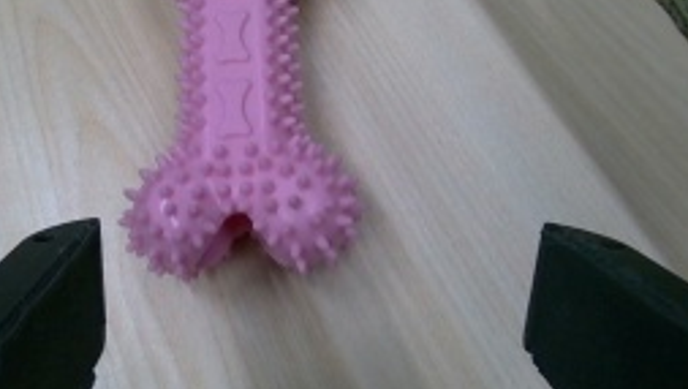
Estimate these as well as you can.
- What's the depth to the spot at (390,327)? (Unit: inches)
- ~6.1 inches.
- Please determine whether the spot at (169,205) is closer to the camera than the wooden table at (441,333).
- Yes.
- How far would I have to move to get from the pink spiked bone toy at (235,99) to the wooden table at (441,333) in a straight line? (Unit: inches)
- ~3.1 inches.
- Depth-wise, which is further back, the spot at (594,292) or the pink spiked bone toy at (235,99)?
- The pink spiked bone toy at (235,99).
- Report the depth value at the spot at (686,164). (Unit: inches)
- ~6.7 inches.
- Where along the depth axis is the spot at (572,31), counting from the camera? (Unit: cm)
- ~18.3 centimetres.
